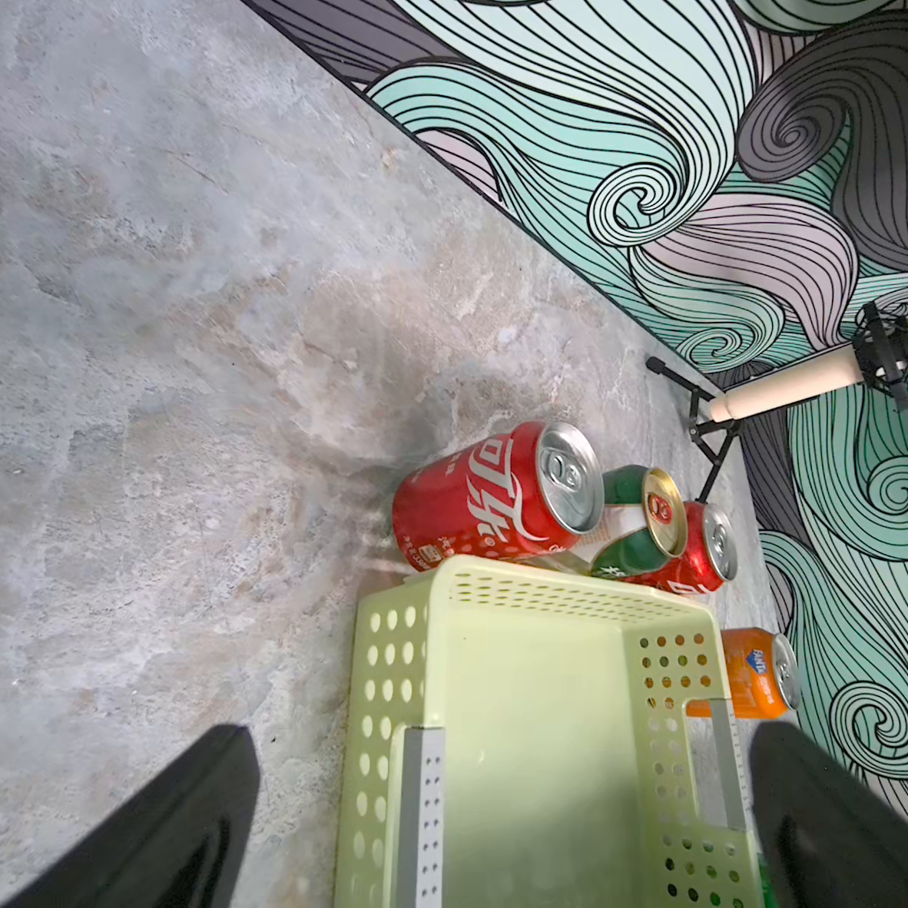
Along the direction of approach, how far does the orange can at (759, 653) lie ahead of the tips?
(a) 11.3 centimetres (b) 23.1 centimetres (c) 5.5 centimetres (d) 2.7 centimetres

b

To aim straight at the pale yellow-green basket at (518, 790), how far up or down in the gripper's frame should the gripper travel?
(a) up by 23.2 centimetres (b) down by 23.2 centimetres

b

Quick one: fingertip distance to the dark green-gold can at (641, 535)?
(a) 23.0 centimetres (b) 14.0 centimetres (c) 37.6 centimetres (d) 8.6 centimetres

a

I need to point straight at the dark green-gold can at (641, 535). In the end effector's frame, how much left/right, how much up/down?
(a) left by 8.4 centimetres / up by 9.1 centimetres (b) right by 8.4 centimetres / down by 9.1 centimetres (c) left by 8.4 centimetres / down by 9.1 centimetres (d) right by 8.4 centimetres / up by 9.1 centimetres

b

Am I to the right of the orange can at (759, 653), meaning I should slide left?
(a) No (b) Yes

a

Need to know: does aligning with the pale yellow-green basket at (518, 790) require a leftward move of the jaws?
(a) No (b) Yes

a

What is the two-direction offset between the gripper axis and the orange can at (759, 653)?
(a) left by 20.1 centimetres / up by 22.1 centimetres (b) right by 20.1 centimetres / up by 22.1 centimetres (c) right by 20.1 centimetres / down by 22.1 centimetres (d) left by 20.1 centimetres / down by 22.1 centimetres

c

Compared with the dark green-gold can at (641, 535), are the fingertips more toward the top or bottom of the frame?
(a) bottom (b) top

a

